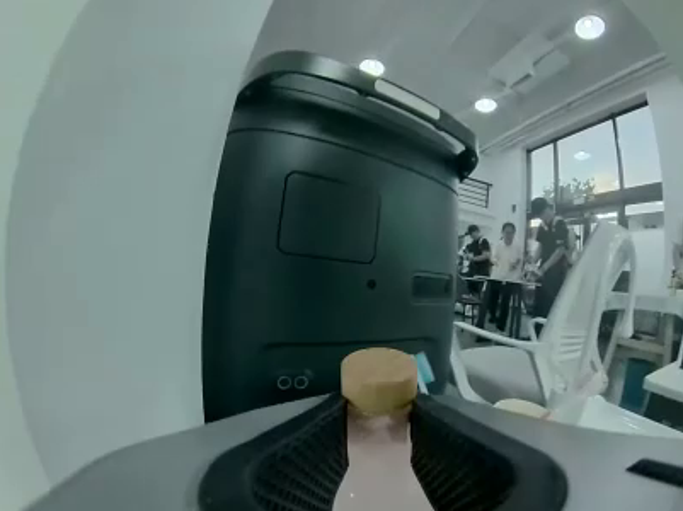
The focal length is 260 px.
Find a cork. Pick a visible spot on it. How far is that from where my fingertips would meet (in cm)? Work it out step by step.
Where the fingertips would meet: at (394, 386), depth: about 11.0 cm
Cork: at (380, 377), depth: about 10.1 cm
Ahead = object depth - fingertip depth = 10.1 - 11.0 = -0.9 cm
Right of the fingertips: about -0.6 cm
Down from the fingertips: about -0.9 cm
Distance = sqrt(ahead^2 + right^2 + down^2) = sqrt((-0.9)^2 + (-0.6)^2 + (-0.9)^2) = 1.4 cm
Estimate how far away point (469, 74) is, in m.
4.504
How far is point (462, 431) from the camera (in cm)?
7.0
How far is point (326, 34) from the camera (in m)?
3.669
